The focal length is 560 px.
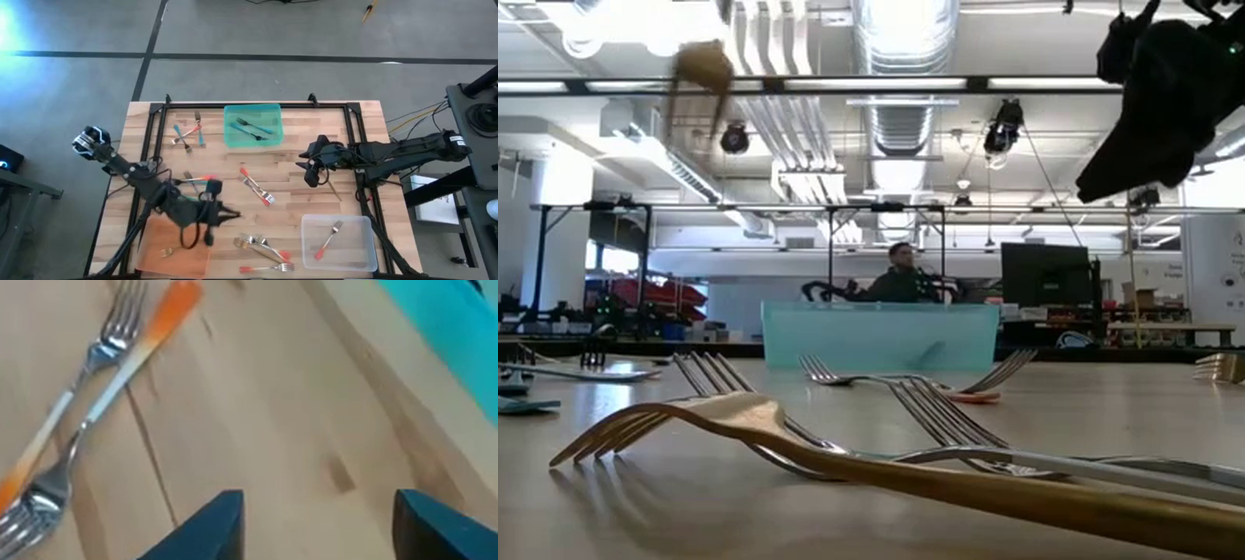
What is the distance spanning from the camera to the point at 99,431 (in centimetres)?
30.0

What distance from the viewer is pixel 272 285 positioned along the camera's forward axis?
0.342 m

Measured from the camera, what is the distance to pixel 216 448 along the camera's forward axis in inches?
11.36

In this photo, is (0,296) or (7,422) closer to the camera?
(7,422)

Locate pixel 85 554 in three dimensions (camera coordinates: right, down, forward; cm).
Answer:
(-7.6, 6.3, 26.7)

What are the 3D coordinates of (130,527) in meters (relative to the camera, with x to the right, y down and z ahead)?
(-0.056, 0.051, 0.271)

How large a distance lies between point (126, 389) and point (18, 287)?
4.45 inches

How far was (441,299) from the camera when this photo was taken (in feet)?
0.894

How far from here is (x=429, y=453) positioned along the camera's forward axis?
275 mm

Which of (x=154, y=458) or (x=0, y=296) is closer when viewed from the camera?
(x=154, y=458)

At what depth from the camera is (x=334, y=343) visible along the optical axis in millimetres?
315

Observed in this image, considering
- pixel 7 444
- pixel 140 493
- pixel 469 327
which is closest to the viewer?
pixel 469 327

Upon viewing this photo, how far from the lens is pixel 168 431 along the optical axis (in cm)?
29.6

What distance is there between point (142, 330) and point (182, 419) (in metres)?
0.066

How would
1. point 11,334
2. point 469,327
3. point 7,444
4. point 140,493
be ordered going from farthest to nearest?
point 11,334
point 7,444
point 140,493
point 469,327

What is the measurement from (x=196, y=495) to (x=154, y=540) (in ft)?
0.094

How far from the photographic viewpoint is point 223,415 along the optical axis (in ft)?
0.978

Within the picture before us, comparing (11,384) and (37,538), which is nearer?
(37,538)

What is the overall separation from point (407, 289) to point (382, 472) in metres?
0.105

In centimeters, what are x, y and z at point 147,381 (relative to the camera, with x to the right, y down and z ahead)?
(-5.5, -2.1, 31.4)

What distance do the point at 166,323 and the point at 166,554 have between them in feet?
0.880

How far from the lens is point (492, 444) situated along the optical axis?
0.274 metres
